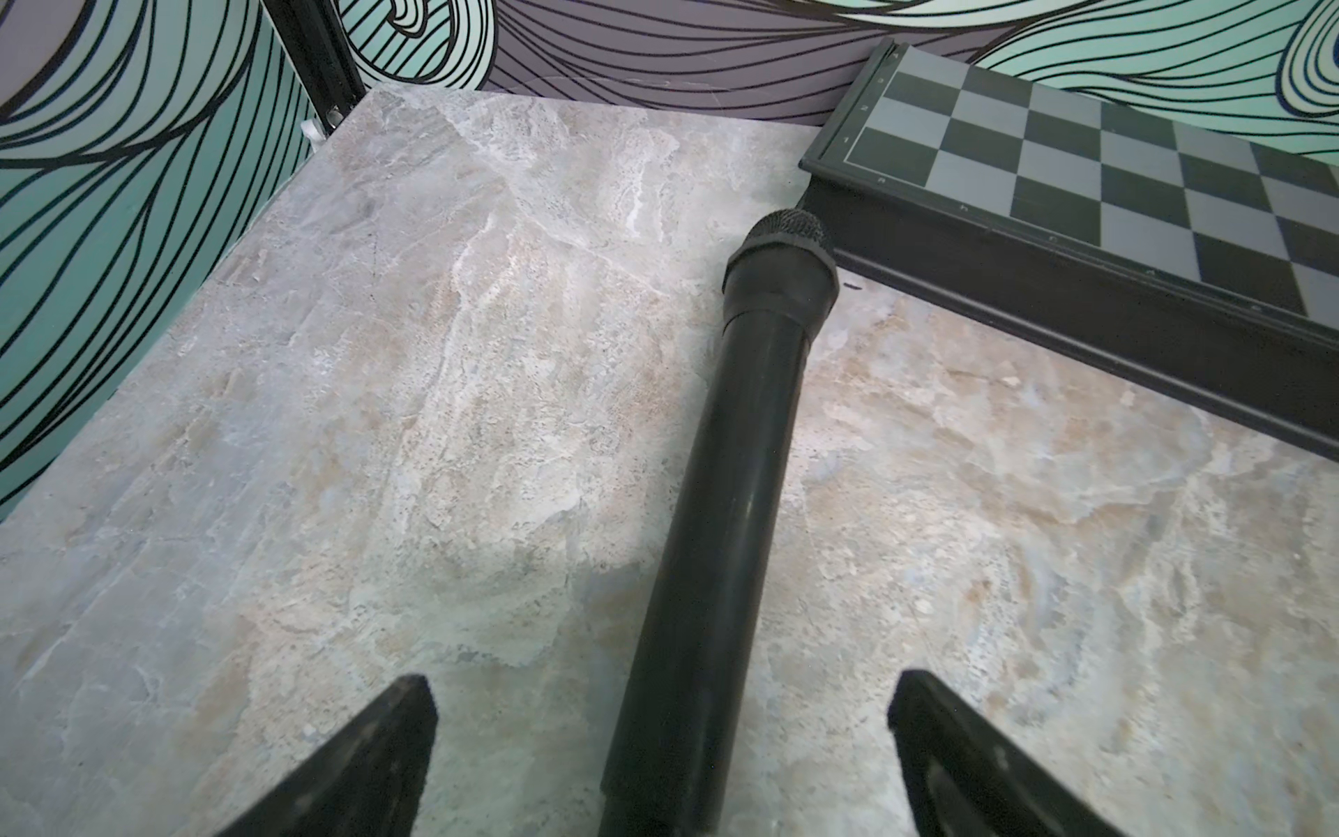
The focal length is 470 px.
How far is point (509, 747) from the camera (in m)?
0.137
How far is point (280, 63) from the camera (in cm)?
32.9
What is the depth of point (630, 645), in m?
0.153
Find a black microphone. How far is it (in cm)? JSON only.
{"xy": [754, 407], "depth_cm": 16.4}
